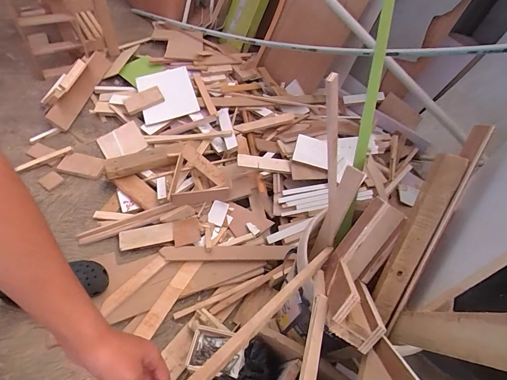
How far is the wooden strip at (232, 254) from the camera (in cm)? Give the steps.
Opposite edges: (159, 254), (287, 252)
Physical size ≈ 38.8 cm
Size in the image = √((287 - 159)² + (254 - 252)²) = 128 px
Focal length ≈ 300 px
Depth = focal length · physical size / size in the image = 300 · 38.8 / 128 = 90.9 cm
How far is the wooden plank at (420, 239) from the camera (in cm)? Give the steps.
Opposite edges: (455, 155), (378, 311)
Physical size ≈ 30.3 cm
Size in the image = √((455 - 378)² + (311 - 155)²) = 174 px
Depth = focal length · physical size / size in the image = 300 · 30.3 / 174 = 52.2 cm
